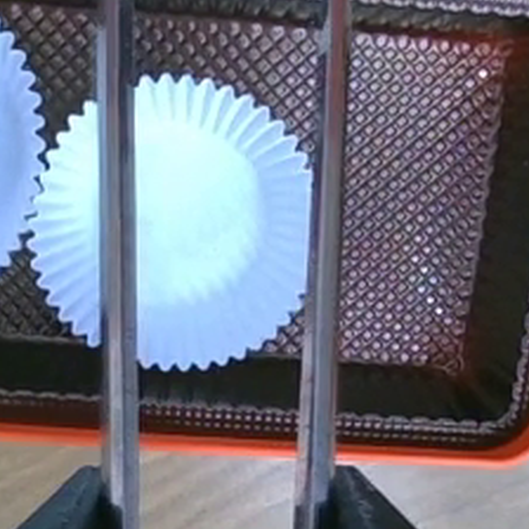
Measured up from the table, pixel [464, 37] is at 1.5 cm.
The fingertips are 12.5 cm off the table.
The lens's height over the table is 26.3 cm.
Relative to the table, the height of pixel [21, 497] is 0.0 cm.
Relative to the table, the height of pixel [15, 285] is 2.1 cm.
